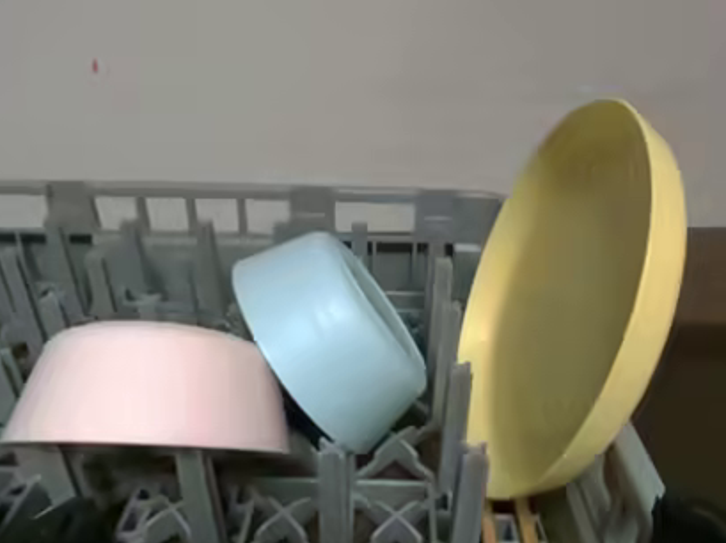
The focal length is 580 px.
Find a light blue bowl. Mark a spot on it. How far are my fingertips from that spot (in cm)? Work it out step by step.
Where the fingertips would meet: at (367, 524), depth ≈ 9.5 cm
Light blue bowl: at (332, 338), depth ≈ 24.7 cm
Forward = object depth - fingertip depth = 24.7 - 9.5 = 15.2 cm
Right of the fingertips ≈ -1.6 cm
Down from the fingertips ≈ -2.6 cm
Distance = sqrt(forward^2 + right^2 + down^2) = sqrt(15.2^2 + (-1.6)^2 + (-2.6)^2) = 15.5 cm
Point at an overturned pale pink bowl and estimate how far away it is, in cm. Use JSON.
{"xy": [148, 385], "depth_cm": 21.1}
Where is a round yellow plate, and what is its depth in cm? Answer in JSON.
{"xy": [581, 304], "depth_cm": 26.9}
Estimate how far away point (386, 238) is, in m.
0.449
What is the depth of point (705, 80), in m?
0.562
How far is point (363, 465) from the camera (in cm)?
31.6
